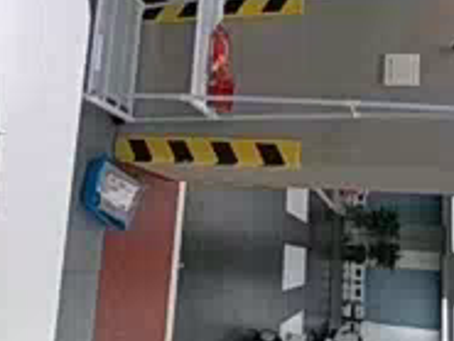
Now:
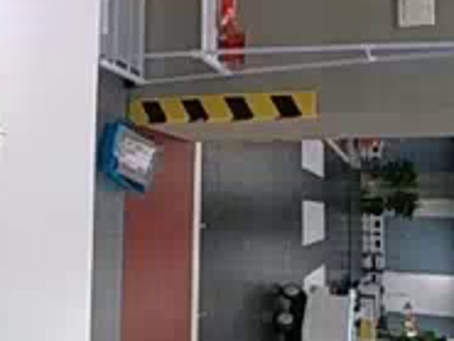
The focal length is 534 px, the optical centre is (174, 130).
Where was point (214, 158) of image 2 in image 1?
[198, 197]
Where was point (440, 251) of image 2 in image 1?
[420, 304]
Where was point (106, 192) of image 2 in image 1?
[86, 227]
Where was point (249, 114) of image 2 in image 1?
[233, 159]
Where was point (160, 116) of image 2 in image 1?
[146, 155]
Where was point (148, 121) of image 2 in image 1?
[133, 158]
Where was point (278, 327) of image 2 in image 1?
out of view
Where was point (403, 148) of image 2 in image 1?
[387, 199]
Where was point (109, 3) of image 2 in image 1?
[103, 41]
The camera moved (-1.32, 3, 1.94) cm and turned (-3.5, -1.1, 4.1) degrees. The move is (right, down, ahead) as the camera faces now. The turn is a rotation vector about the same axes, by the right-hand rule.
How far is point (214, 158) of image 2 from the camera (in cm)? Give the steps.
In image 1: (198, 197)
Lens distortion: small
Without the rotation = (198, 197) rotated by (3.5, 1.1, -4.1) degrees = (212, 162)
Shift in y = 162 − 158 = 4 px, too small to triangulate
Depth ≈ 341.5 cm
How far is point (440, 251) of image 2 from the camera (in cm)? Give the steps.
In image 1: (420, 304)
Lens distortion: small
Without the rotation = (420, 304) rotated by (3.5, 1.1, -4.1) degrees = (439, 252)
Shift in x = 439 − 440 = -1 px, too small to triangulate
Depth ≈ 1324.2 cm
